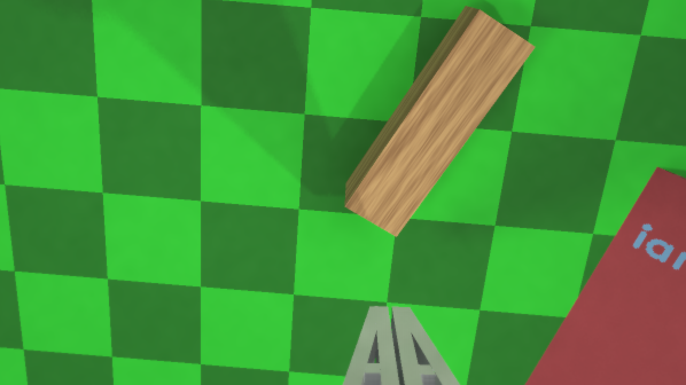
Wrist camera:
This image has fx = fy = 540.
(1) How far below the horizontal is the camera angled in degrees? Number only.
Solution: 67
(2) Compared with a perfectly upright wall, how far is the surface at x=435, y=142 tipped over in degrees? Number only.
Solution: 90
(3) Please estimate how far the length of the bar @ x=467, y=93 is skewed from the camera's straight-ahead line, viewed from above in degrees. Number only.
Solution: 28
